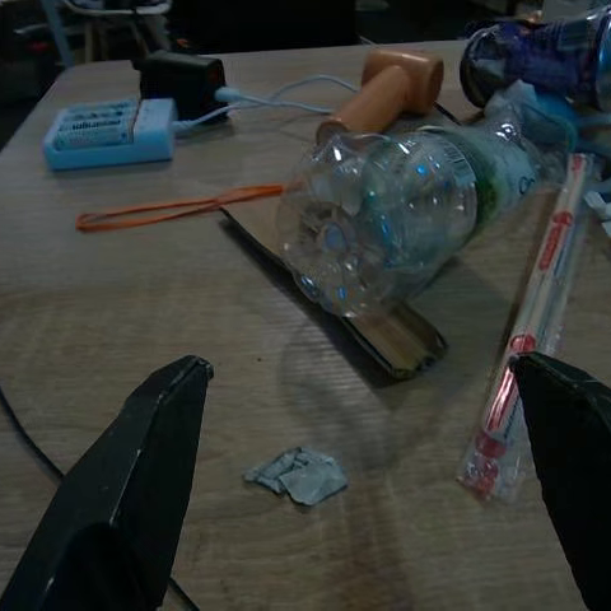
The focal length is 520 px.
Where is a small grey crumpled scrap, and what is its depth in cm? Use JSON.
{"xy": [295, 474], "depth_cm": 18.6}
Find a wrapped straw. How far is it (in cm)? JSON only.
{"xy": [537, 306], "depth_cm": 24.3}
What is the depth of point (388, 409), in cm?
20.6
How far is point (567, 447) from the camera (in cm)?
8.5
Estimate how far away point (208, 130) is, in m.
0.411
